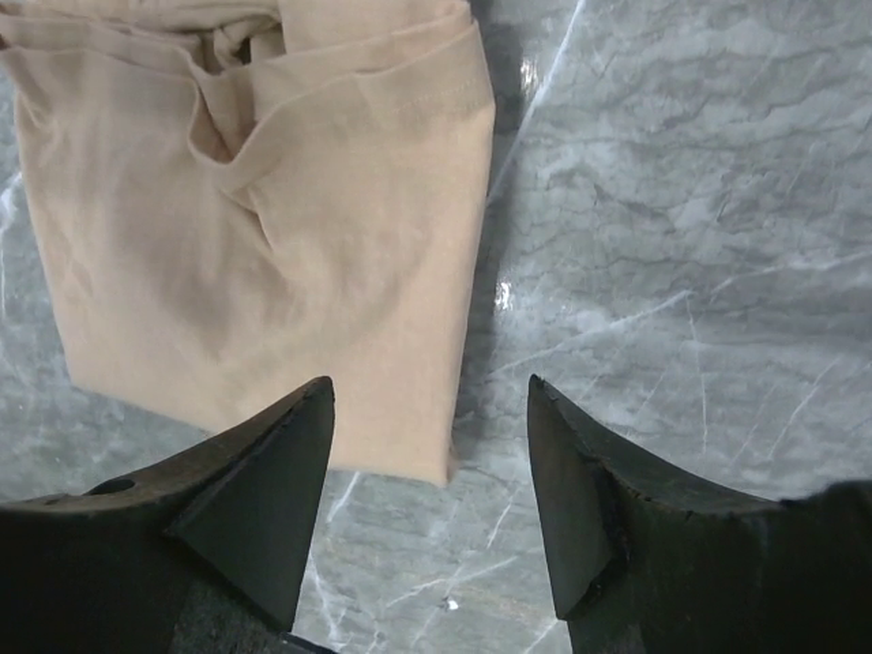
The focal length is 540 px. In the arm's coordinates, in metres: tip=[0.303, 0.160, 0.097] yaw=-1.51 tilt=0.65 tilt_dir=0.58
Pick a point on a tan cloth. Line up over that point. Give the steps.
Tan cloth: pixel (259, 228)
Going straight down, the gripper lands at: (507, 306)
Gap right in the image ≈ -0.109 m
Gap up in the image ≈ 0.030 m
Image right, in the arm's axes = (cos(yaw), sin(yaw)) = (cos(-1.51), sin(-1.51)) = (0.061, -0.998)
Image up, in the arm's axes = (-sin(yaw), cos(yaw)) = (0.998, 0.061)
Move = gap right * image right + gap up * image up = -0.109 * (0.061, -0.998) + 0.030 * (0.998, 0.061) = (0.023, 0.111) m
Goal = tip + move = (0.303, 0.160) + (0.023, 0.111) = (0.326, 0.271) m
Distance to move = sqrt(0.023^2 + 0.111^2) = 0.113 m
Lined up already (within 0.02 m)? 0.113 >= 0.02, so no
